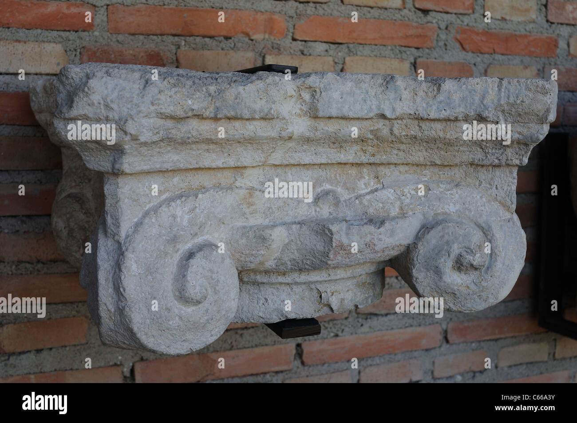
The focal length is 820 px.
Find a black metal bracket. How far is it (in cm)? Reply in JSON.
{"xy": [270, 69], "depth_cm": 97.5}
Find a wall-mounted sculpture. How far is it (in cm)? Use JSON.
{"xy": [302, 237], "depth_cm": 94.2}
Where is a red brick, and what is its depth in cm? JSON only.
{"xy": [194, 22], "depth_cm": 118.3}
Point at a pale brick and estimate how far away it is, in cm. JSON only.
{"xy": [215, 60], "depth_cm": 120.1}
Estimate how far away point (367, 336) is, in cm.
137.4
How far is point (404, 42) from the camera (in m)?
1.304
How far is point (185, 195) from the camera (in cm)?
90.8
